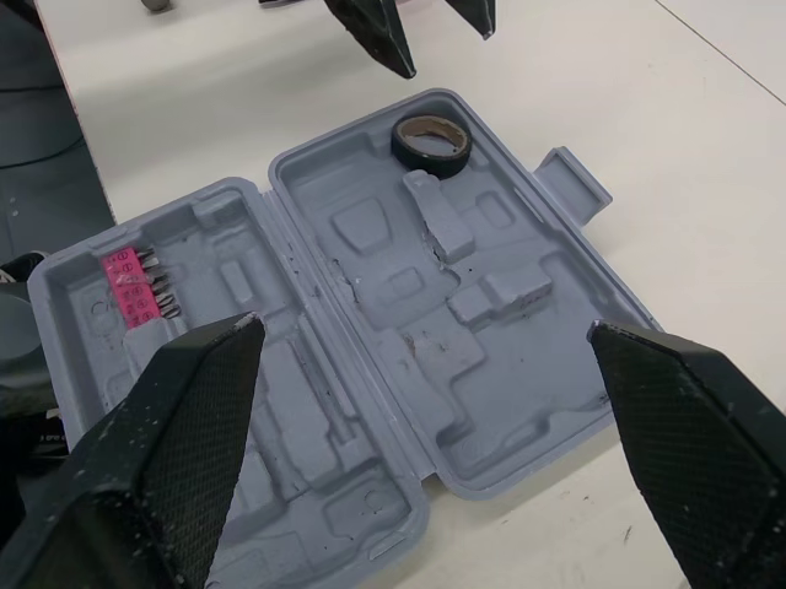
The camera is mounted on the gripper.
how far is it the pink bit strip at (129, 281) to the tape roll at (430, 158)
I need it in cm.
~16.3 cm

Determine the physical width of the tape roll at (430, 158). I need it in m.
~0.045 m

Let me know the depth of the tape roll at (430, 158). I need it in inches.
~10.0 in

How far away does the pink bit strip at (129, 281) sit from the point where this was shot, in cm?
~23.1 cm

